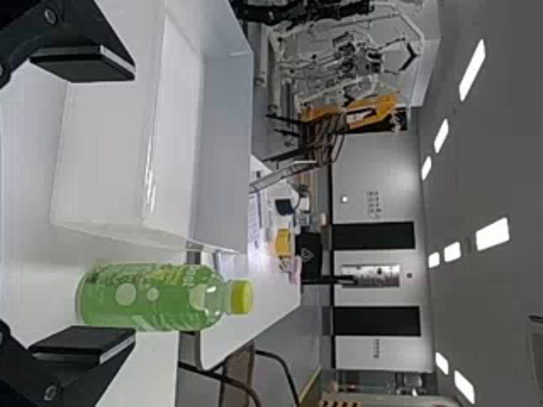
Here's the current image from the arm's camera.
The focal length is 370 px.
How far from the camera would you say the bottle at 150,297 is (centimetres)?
The bottle at 150,297 sits about 33.0 centimetres away.
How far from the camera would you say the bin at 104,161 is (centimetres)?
The bin at 104,161 sits about 31.0 centimetres away.
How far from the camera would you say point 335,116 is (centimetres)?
Point 335,116 sits about 422.3 centimetres away.
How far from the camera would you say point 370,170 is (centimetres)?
Point 370,170 sits about 816.0 centimetres away.
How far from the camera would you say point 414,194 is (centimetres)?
Point 414,194 sits about 787.5 centimetres away.
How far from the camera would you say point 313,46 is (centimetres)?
Point 313,46 sits about 467.9 centimetres away.
